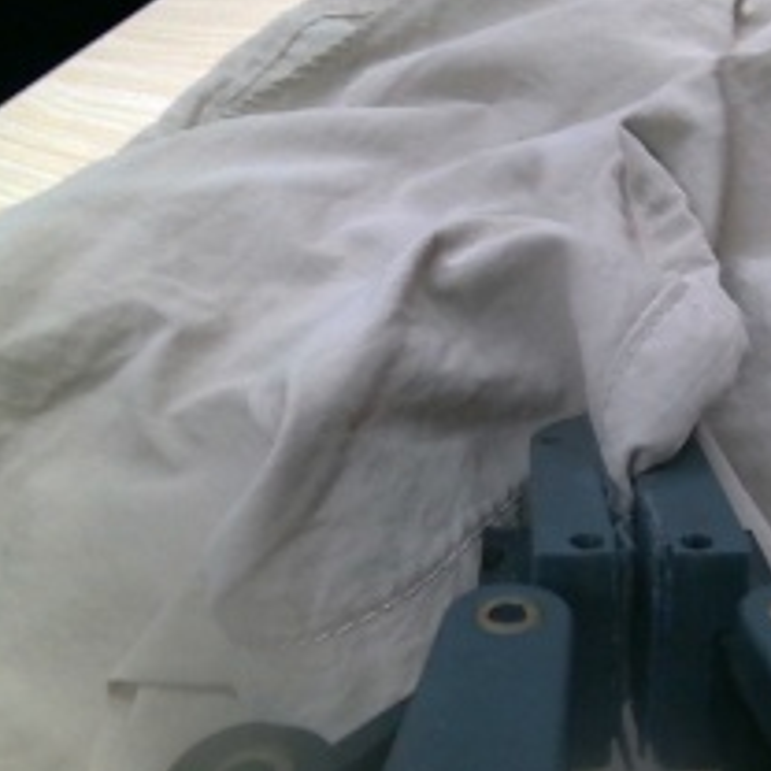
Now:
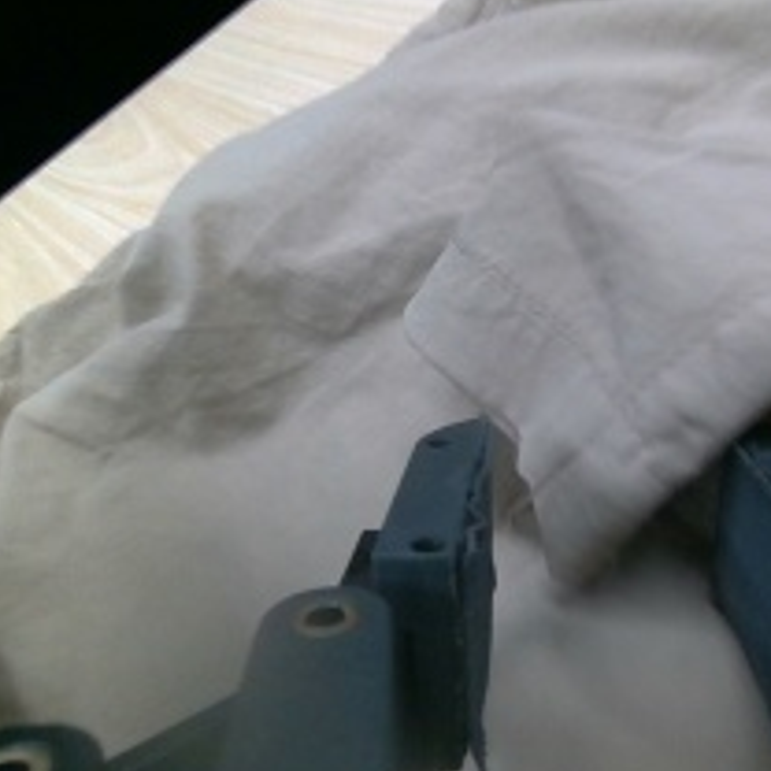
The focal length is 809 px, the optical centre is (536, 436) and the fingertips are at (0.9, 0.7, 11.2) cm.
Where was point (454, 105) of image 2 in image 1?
[139, 206]
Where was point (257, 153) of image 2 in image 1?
out of view
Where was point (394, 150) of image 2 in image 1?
[82, 245]
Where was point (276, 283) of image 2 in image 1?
out of view
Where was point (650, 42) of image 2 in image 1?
[320, 149]
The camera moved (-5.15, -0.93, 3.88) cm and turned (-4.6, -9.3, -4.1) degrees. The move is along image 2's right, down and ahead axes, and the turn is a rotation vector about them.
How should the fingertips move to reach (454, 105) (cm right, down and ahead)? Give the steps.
Match in image 1: (139, 206)
Lens distortion: small
Without the rotation = (139, 206) rotated by (4.6, 9.3, 4.1) degrees = (302, 128)
Shift in x = 302 − 454 = -152 px
Pixels from centre = 302 − 536 = -234 px
Depth = (focal length × move right − pixels from centre × move ahead) / shift = (809 × (-5.15) − (-234) × 3.88) / (-152) = (-4166.35 − (-907.92)) / (-152) = -3258.43 / (-152) = 21.4 cm
Right of the camera = (x − centre x) × depth / focal length = (454 − 536) × 21.4 / 809 = -2.2 cm
Down from the camera = (y − centre y) × depth / focal length = (105 − 436) × 21.4 / 809 = -8.8 cm
Offset = (right, down, depth) − fingertips = (-2.2, -8.8, 21.4) − (0.9, 0.7, 11.2) = (-3.1, -9.5, 10.2) cm
If I closed now, would that point be between the fingertips? no
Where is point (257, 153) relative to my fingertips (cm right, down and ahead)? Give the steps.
Match in image 1: out of view, so can't triangulate
Depth by eye ≈ 21.6 cm
Right of the camera = (x − centre x) × depth / focal length = (257 − 536) × 21.6 / 809 = -7.4 cm
Down from the camera = (y − centre y) × depth / focal length = (153 − 436) × 21.6 / 809 = -7.6 cm
Offset = (right, down, depth) − fingertips = (-7.4, -7.6, 21.6) − (0.9, 0.7, 11.2) = (-8.3, -8.3, 10.4) cm
If I closed now, would that point be between the fingertips? no
